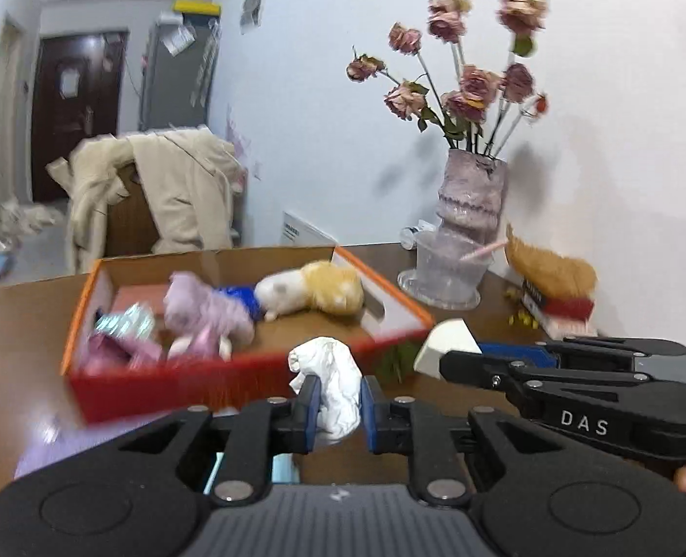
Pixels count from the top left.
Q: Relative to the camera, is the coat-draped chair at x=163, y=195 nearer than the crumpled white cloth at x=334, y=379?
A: no
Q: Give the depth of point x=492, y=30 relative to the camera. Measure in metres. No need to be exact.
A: 0.64 m
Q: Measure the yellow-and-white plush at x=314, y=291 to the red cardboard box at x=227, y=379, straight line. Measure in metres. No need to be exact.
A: 0.20 m
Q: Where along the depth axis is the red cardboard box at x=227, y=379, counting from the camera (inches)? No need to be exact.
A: 10 in
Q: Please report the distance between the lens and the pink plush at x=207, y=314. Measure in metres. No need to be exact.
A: 0.33 m
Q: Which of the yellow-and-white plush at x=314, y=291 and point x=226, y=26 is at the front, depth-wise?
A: the yellow-and-white plush at x=314, y=291
